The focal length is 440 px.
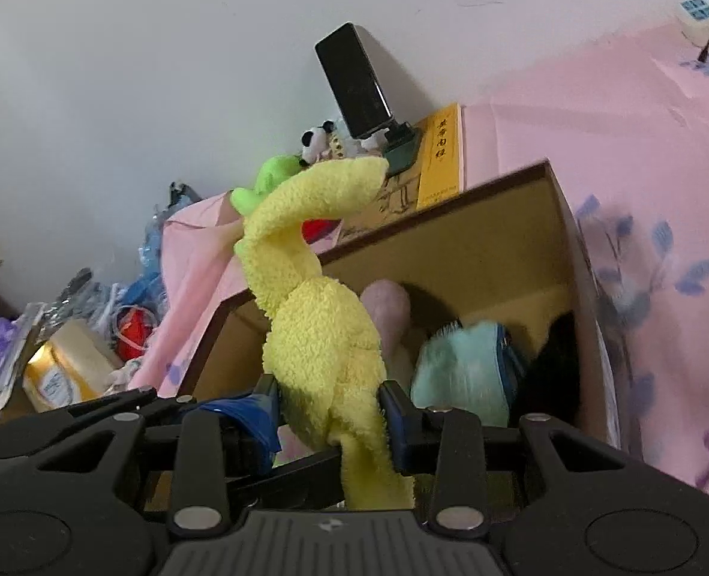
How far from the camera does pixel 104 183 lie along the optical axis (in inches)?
35.99

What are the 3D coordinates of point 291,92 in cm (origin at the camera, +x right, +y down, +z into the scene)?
(-9.9, -31.6, 67.3)

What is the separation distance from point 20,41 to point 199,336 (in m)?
0.76

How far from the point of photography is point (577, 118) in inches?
16.79

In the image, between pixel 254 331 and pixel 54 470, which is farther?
pixel 254 331

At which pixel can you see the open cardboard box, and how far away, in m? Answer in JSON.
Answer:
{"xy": [459, 225], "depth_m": 0.303}

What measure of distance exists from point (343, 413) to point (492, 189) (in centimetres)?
20.3

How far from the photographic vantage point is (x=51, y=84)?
2.354 feet

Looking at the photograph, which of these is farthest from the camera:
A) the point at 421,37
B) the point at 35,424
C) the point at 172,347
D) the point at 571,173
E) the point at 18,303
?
the point at 18,303

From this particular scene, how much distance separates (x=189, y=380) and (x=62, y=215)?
0.98 m

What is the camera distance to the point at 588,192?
357 mm

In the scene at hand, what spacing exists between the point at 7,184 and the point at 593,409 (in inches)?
56.41

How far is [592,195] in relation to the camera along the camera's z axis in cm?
35.1

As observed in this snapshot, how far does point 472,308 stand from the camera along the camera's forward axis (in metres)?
0.36

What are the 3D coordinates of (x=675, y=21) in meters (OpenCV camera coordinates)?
(0.440, -0.353, 0.405)

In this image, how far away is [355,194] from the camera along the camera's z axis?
14.0 centimetres

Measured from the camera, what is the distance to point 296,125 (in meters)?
0.72

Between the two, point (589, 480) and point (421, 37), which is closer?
point (589, 480)
